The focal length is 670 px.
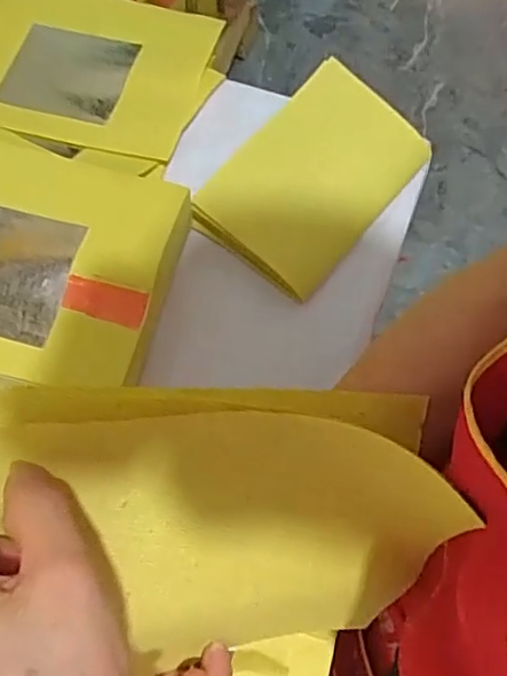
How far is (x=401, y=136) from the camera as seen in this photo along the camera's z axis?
0.518 m

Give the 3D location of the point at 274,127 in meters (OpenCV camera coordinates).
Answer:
(0.015, -0.159, 0.502)

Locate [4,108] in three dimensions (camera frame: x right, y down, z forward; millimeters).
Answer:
(-203, -187, 533)

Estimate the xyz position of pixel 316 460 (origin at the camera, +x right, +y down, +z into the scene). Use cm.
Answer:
(2.7, 5.4, 29.6)

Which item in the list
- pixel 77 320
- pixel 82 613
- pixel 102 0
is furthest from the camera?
pixel 102 0

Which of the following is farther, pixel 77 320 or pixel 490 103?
pixel 490 103

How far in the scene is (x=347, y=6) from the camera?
1.756 meters

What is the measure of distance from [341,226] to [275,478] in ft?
0.856

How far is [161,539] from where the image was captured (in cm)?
28.4

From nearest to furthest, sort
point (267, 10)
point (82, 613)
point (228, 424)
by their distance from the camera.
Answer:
point (82, 613) → point (228, 424) → point (267, 10)

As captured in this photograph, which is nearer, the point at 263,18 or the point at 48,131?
the point at 48,131

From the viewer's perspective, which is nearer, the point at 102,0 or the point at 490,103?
the point at 102,0

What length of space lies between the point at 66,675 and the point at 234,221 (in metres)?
0.342

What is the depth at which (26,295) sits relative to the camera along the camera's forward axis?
438 millimetres

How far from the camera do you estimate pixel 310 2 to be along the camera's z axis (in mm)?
1720

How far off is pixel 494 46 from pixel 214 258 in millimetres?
1541

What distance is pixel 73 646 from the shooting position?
0.190 meters

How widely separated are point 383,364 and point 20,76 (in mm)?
394

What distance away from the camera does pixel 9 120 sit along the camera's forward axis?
1.739 ft

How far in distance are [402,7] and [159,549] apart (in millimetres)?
1803

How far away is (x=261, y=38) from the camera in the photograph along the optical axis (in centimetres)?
165.7

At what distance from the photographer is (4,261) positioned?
1.471 feet

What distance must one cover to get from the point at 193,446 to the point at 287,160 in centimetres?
29.5
